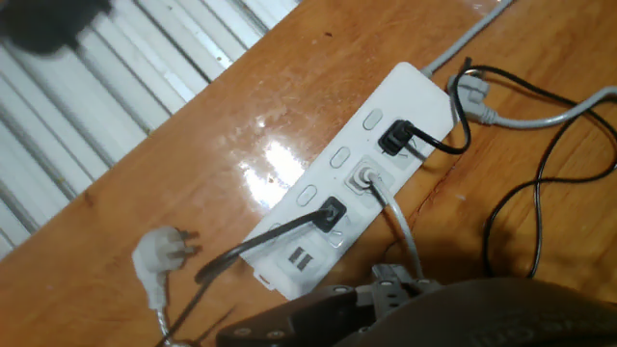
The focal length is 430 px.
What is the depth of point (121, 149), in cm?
39.2
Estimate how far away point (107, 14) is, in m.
0.404
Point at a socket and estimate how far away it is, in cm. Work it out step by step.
Position in the image: (292, 261)
Edge pixels: (318, 157), (380, 211)
Apparent size = √((380 − 318)² + (211 − 157)²) = 82 px
Real size ≈ 6.8 cm
Depth = focal length × real size / apparent size = 430 × 6.8 / 82 = 35.7 cm
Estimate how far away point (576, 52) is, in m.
0.401
